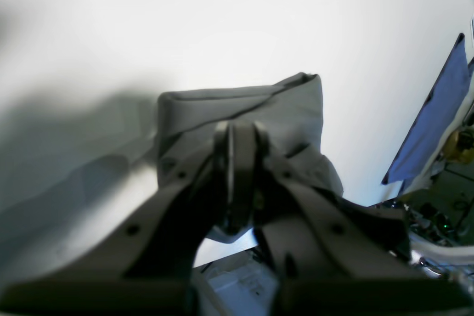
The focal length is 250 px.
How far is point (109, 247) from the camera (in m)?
0.061
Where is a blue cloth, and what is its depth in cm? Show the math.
Position in the image: (409, 158)
Opposite edges: (402, 180), (466, 58)
Apparent size = sqrt((466 - 402)**2 + (180 - 58)**2) = 138 px
Real size ~ 49.3 cm
Distance = focal length * real size / apparent size = 250 * 49.3 / 138 = 89.3 cm
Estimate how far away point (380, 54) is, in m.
0.450
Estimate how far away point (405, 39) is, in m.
0.496
